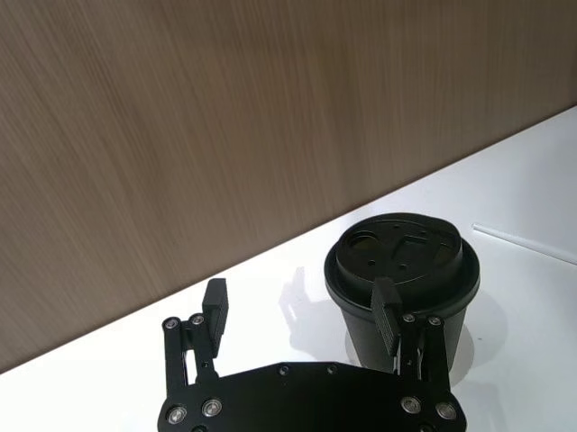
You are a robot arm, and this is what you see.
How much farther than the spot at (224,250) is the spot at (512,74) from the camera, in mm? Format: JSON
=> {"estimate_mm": 89}
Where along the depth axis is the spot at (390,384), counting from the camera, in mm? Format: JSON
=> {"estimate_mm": 100}
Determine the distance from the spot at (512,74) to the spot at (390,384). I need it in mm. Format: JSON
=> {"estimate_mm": 524}
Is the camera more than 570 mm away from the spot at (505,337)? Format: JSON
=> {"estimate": false}
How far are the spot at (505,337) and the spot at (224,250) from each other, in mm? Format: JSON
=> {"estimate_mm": 267}
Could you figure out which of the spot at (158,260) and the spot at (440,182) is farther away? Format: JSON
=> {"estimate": "spot at (440,182)"}
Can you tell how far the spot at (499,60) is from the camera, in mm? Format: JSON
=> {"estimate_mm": 454}
